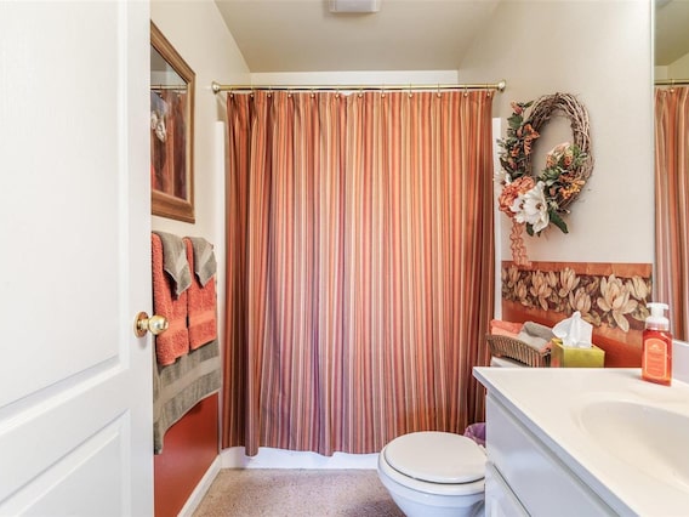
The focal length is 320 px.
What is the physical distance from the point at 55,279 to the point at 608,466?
0.93 m

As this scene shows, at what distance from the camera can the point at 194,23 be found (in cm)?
150

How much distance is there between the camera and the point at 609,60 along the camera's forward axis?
106 cm

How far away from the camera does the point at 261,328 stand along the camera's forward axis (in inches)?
68.0

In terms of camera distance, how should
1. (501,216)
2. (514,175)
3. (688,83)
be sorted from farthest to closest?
(501,216)
(514,175)
(688,83)

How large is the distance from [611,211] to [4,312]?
58.7 inches

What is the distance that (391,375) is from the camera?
1734 millimetres

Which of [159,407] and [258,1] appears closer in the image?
[159,407]

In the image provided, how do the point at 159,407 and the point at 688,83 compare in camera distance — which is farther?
the point at 159,407

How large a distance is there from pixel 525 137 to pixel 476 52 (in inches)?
37.2

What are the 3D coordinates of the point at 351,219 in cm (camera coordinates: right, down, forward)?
(3, -21, 174)

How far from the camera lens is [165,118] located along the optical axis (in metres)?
1.27

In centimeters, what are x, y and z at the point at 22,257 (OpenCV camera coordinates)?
(-50, 0, 49)

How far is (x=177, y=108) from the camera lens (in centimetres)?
136

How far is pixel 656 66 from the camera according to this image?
909 millimetres

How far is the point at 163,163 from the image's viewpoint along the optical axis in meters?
1.24

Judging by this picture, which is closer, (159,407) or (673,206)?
(673,206)

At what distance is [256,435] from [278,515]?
0.37 m

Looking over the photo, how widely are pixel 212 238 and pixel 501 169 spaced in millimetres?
1537

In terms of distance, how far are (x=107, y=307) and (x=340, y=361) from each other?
123cm

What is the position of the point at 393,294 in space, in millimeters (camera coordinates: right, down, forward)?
(257, 191, 1730)

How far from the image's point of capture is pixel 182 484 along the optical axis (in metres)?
1.37

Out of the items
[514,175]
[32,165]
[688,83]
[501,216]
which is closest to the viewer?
[32,165]
